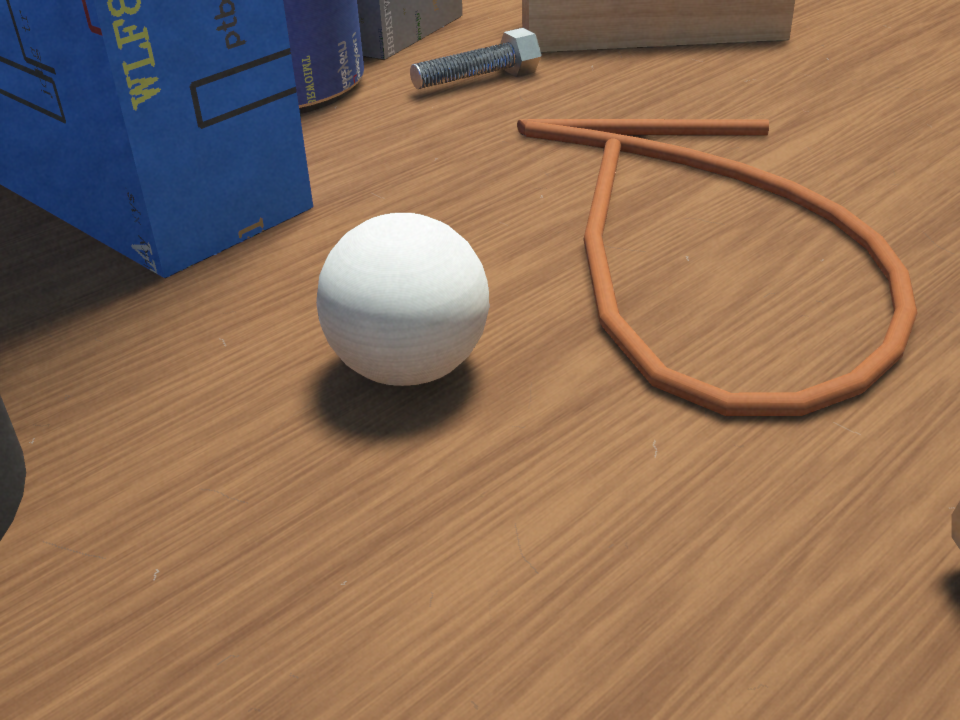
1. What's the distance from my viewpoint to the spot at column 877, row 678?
17.0 cm
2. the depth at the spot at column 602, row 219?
29.5 cm
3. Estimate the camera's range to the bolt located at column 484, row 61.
39.2 cm
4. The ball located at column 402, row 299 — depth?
21.4 cm
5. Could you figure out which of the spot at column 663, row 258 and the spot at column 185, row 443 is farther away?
the spot at column 663, row 258
